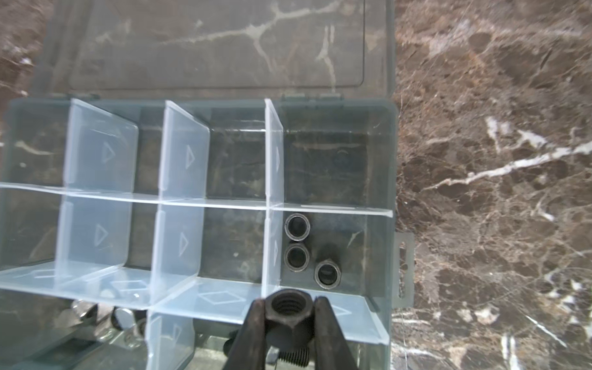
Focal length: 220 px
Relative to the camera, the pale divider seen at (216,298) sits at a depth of 0.151 m.
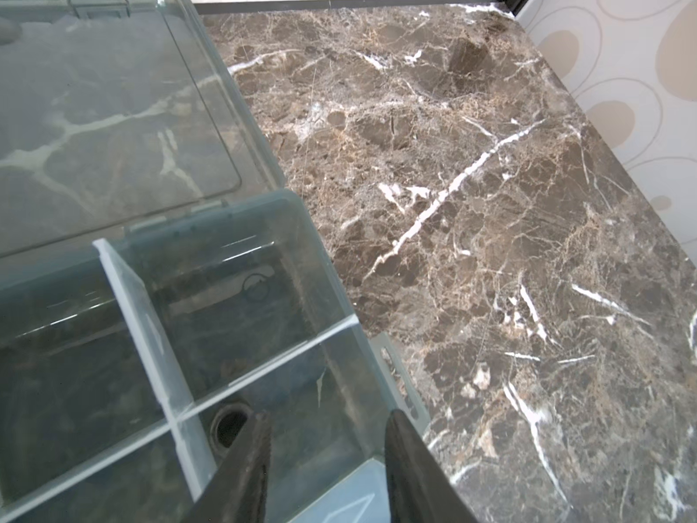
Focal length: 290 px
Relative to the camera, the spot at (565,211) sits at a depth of 0.290 m.
